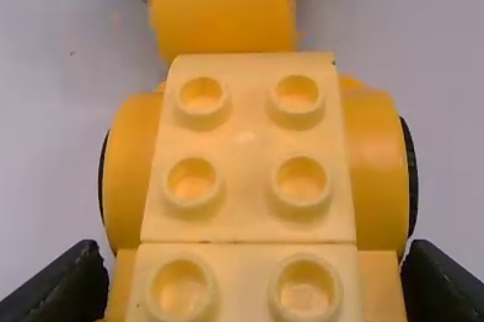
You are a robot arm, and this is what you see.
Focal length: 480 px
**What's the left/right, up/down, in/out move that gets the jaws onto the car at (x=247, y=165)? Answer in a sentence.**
The fingertips need to go 0.1 cm to the left, 2.8 cm up and 0.5 cm back.

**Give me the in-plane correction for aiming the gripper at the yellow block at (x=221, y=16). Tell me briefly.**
Just 0.6 cm to the left and 4.0 cm up.

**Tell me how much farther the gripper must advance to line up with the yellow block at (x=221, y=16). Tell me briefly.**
About 3.6 cm.

